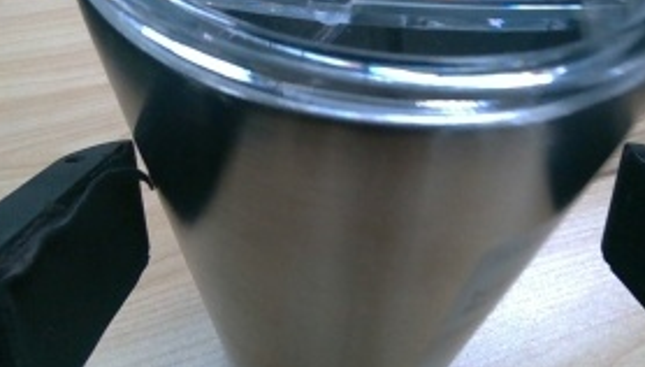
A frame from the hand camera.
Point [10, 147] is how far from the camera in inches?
Point [10, 147] appears at a camera distance of 9.8 in.
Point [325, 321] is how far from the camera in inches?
Point [325, 321] appears at a camera distance of 3.5 in.
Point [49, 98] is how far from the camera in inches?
Point [49, 98] appears at a camera distance of 10.5 in.
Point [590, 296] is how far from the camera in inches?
Point [590, 296] appears at a camera distance of 8.1 in.
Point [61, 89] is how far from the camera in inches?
Point [61, 89] appears at a camera distance of 10.7 in.
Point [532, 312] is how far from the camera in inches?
Point [532, 312] appears at a camera distance of 8.0 in.
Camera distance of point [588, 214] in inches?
The picture puts point [588, 214] at a depth of 9.0 in.
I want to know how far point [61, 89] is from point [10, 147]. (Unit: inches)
distance from point [61, 89] to point [10, 147] is roughly 1.6 in
